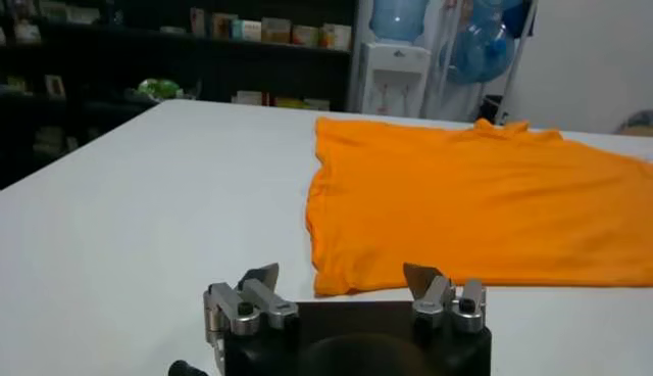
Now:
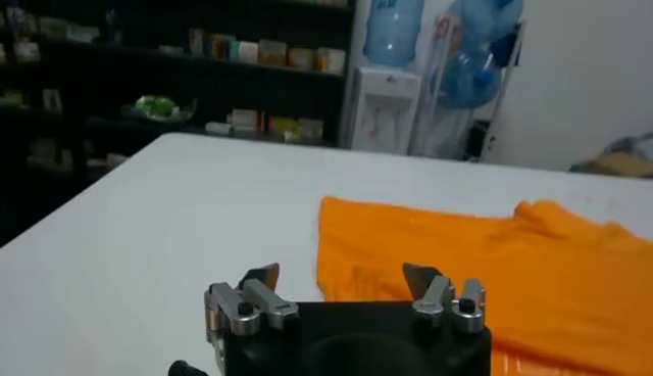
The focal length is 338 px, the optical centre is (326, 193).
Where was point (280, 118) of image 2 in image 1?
[285, 98]
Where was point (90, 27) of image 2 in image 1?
[90, 8]
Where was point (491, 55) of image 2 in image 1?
[503, 25]
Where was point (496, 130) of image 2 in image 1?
[508, 104]
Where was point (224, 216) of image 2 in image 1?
[232, 169]
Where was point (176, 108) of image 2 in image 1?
[179, 91]
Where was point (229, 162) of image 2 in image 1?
[235, 124]
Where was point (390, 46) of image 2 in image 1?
[397, 18]
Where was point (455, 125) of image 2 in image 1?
[465, 102]
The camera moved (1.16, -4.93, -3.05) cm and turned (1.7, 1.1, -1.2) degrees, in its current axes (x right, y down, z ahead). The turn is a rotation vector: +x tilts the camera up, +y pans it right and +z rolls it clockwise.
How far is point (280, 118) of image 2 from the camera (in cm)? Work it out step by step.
Match in image 1: (285, 98)
Lens distortion: small
With the camera's turn undone = (285, 98) rotated by (-1.7, -1.1, 1.2) degrees = (281, 108)
Parallax in y = 108 - 118 = -10 px
Pixels from centre = 108 - 193 = -85 px
Depth = (focal length * move down - pixels from centre * move ahead) / parallax = (338 * (-4.93) - (-85) * (-3.05)) / (-10) = (-1666.34 - 259.25) / (-10) = -1925.59 / (-10) = 192.6 cm
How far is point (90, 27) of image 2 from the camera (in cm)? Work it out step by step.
Match in image 1: (90, 8)
Lens distortion: small
With the camera's turn undone = (90, 8) rotated by (-1.7, -1.1, 1.2) degrees = (88, 14)
Parallax in y = 14 - 27 = -13 px
Pixels from centre = 14 - 193 = -179 px
Depth = (focal length * move down - pixels from centre * move ahead) / parallax = (338 * (-4.93) - (-179) * (-3.05)) / (-13) = (-1666.34 - 545.95) / (-13) = -2212.29 / (-13) = 170.2 cm
